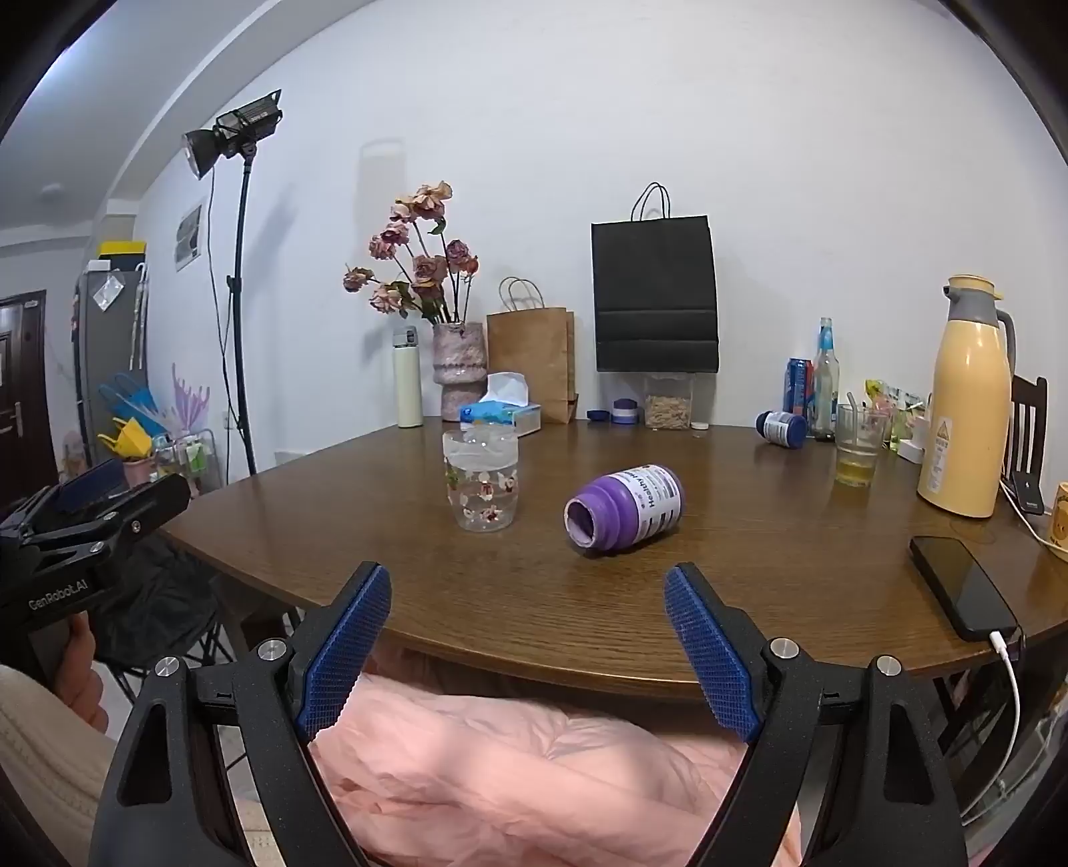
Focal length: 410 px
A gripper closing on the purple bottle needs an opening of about 2.3 in.
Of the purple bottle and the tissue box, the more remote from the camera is the tissue box.
